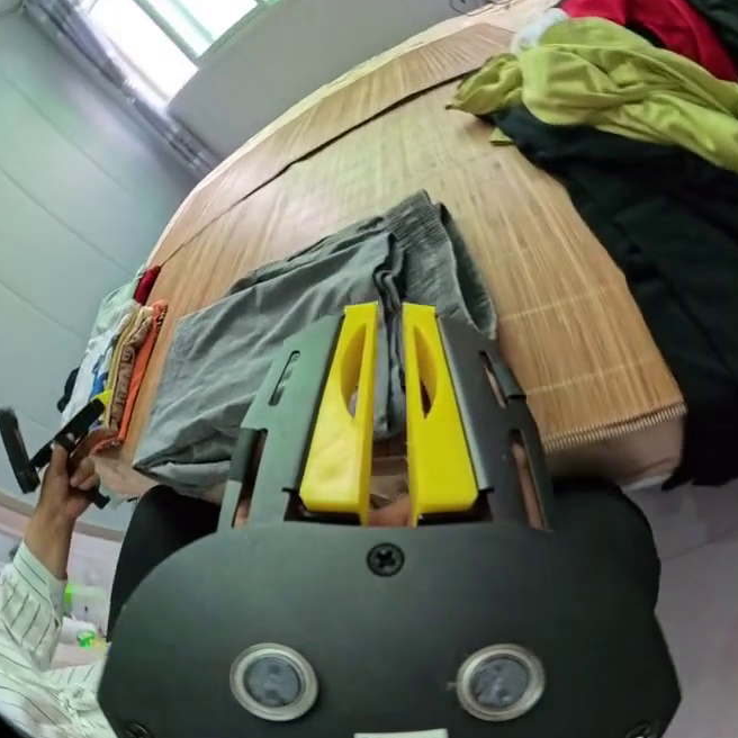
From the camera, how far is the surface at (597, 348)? 0.204 m
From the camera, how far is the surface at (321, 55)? 1.476 m
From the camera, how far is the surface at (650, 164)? 0.175 m
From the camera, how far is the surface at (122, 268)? 1.787 m
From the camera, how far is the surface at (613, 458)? 0.203 m
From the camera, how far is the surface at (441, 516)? 0.064 m
